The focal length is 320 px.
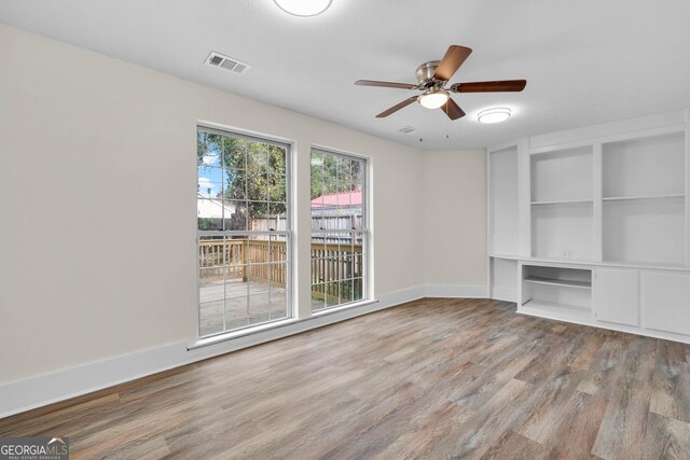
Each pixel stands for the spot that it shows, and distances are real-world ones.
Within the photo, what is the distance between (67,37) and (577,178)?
6043 millimetres

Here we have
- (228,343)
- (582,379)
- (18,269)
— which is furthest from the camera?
(228,343)

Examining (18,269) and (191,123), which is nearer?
(18,269)

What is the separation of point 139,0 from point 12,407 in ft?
9.37

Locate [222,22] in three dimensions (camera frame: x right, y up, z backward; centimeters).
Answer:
(-83, 142, -216)

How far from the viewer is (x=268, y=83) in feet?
10.1

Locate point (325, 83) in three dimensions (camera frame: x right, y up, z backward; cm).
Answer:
(-19, 142, -306)

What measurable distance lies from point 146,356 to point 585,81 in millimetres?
4741

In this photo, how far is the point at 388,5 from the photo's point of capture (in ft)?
6.51

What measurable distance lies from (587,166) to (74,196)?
6076mm

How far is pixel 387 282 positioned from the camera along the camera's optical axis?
16.8ft

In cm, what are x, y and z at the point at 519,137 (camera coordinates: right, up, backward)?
(270, 144, -490)

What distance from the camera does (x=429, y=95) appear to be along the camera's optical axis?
8.32 feet

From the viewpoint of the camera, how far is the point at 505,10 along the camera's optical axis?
2.01m

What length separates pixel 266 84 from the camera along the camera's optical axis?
3092 mm

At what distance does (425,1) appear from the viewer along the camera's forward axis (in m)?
1.95

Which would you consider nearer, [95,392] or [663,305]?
[95,392]

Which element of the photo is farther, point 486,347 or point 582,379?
point 486,347

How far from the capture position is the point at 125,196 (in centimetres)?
270

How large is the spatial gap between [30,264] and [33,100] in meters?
1.19

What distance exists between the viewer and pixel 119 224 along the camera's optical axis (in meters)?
2.66

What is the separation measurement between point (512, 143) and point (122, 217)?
209 inches

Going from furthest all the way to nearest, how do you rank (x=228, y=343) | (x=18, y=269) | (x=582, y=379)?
(x=228, y=343) > (x=582, y=379) > (x=18, y=269)
